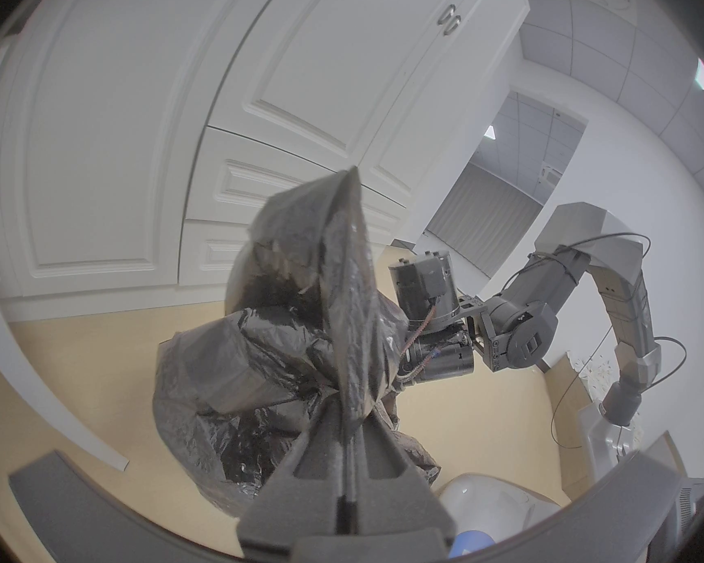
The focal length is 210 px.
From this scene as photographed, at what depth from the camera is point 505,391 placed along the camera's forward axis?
3.105ft

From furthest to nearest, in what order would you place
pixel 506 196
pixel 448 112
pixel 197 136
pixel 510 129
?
pixel 506 196, pixel 510 129, pixel 448 112, pixel 197 136

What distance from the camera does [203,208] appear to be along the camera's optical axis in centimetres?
36.0

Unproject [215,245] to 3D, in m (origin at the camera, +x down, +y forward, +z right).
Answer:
(-0.086, 0.437, -0.320)

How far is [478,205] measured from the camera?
17.393 ft

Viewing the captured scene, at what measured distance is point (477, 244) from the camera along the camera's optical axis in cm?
506.9

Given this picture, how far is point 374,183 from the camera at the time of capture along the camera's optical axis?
0.645m

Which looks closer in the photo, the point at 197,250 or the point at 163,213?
the point at 163,213

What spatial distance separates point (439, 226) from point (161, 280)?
19.451 feet

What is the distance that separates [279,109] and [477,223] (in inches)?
251.99

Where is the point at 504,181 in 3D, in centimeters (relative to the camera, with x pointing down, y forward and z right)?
(-282.3, 486.5, 430.8)

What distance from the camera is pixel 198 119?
25.1 cm

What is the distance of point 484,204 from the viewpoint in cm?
523.3

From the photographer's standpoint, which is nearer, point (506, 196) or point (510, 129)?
point (510, 129)

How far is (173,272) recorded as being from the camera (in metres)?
0.397

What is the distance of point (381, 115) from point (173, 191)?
0.531 meters

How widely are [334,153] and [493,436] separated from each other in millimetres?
1122

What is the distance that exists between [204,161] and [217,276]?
29.4cm

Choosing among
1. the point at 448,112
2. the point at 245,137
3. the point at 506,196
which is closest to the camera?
the point at 245,137

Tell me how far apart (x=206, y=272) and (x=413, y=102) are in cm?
74.9

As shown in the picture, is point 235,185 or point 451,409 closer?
point 235,185

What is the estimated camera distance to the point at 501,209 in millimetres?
5044

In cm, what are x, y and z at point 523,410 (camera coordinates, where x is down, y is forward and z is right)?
(71.9, 87.3, 98.3)
